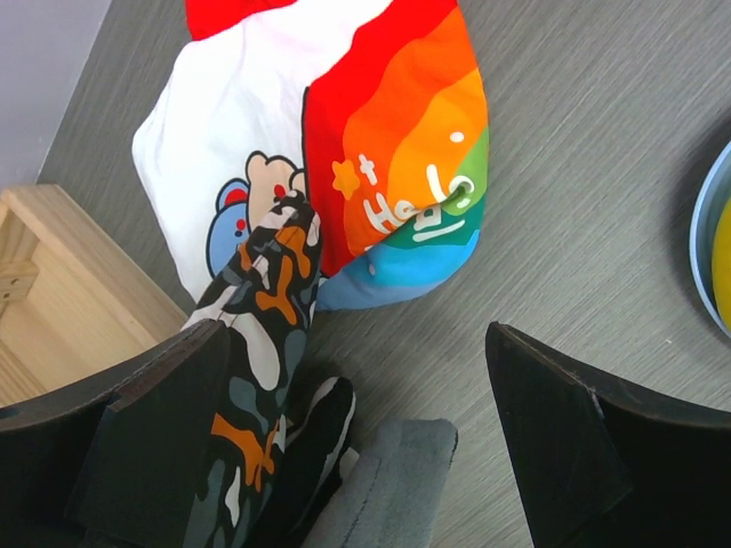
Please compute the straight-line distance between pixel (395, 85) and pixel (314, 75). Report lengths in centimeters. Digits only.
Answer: 5.6
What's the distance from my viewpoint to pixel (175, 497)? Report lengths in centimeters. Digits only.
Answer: 10.7
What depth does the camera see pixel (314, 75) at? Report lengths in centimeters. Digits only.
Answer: 29.6
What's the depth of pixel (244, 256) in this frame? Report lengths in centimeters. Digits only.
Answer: 24.5
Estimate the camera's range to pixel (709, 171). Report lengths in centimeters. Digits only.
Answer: 28.5
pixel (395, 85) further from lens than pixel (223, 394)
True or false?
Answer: true
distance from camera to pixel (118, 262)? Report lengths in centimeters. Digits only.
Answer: 43.8
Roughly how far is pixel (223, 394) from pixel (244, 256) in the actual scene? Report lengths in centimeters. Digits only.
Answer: 8.0
